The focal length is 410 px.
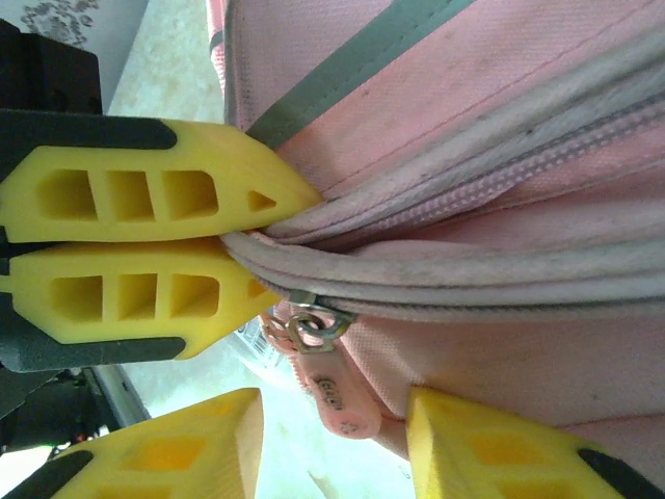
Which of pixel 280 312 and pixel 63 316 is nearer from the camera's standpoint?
pixel 63 316

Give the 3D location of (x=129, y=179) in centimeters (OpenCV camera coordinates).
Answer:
(-4.3, -1.6, 8.7)

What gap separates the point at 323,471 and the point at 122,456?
0.186 metres

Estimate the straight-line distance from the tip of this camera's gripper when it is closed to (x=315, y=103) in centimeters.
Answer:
7.6

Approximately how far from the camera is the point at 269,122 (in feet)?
0.378

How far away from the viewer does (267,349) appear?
24.2 cm

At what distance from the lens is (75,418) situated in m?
0.388

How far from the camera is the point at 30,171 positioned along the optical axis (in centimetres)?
7.8

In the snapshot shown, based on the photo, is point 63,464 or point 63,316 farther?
point 63,316

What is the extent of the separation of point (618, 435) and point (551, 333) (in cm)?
2.1

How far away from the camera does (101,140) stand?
0.080 metres

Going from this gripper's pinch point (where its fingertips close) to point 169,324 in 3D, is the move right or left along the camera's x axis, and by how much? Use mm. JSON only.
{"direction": "left", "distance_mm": 38}

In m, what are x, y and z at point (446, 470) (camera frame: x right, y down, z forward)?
(0.018, 0.035, 0.065)

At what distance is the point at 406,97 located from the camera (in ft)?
0.310

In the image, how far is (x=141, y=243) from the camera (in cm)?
9.1

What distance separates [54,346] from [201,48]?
398 mm

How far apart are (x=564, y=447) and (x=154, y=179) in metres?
0.089

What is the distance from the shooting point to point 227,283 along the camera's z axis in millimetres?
94

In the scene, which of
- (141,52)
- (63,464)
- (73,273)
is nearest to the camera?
(63,464)

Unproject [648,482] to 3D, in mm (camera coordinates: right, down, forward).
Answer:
(44, 32, 56)

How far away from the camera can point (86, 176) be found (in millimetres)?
86

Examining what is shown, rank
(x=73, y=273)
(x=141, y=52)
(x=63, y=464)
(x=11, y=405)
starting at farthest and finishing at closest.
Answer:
1. (x=141, y=52)
2. (x=11, y=405)
3. (x=73, y=273)
4. (x=63, y=464)

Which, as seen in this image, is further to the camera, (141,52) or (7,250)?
(141,52)

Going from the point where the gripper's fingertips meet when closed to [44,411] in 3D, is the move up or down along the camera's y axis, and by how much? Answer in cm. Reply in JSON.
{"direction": "down", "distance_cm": 10.9}

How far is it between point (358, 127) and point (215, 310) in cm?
5.7

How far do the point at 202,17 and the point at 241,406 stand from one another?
453 millimetres

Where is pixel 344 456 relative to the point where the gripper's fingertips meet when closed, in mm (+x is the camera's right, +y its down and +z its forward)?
(6, 73, 125)
